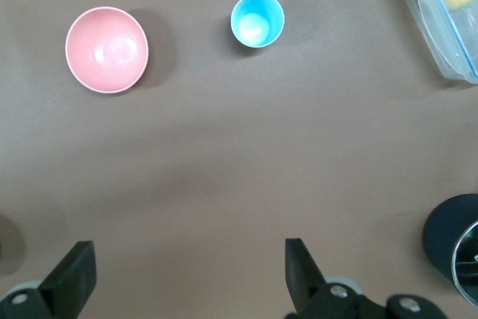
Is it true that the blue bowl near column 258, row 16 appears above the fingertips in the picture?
yes

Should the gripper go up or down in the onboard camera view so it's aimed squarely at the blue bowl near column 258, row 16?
up

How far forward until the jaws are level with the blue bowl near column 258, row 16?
roughly 0.390 metres

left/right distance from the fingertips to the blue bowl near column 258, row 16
right by 0.089 metres

